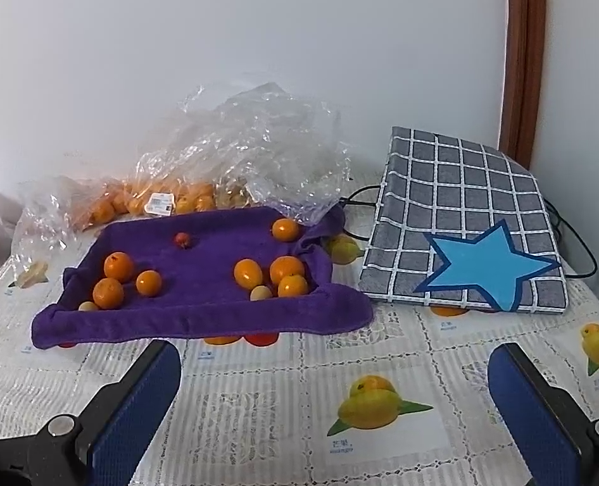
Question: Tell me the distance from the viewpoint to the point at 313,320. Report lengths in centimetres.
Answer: ~38.1 centimetres.

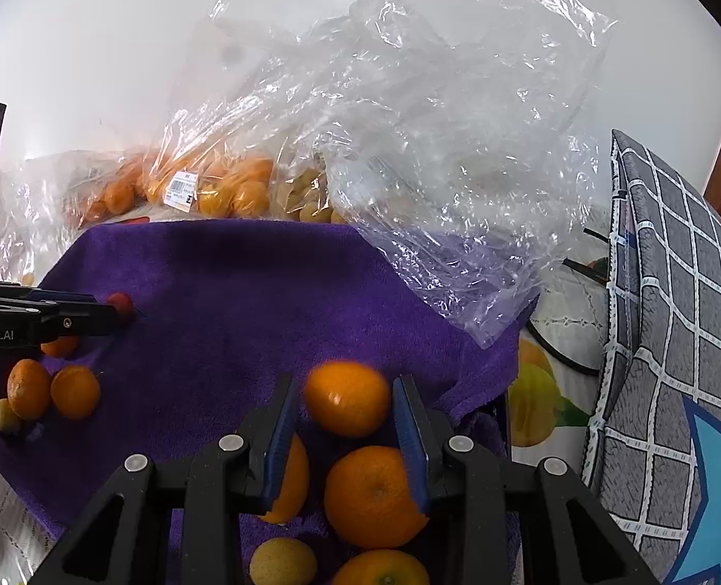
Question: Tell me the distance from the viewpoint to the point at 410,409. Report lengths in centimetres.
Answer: ~9.3 centimetres.

